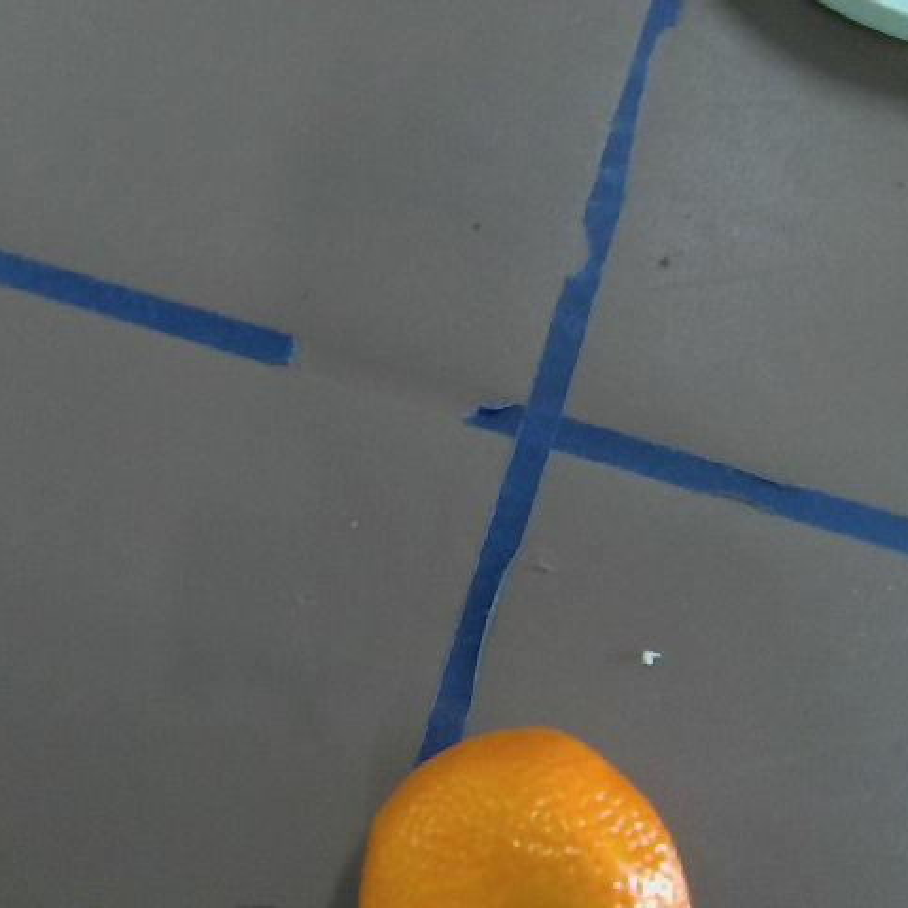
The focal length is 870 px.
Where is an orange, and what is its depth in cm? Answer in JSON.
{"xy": [519, 818], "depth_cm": 17.7}
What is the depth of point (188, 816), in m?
0.223
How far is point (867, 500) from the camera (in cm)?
23.7
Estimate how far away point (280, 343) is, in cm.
24.6
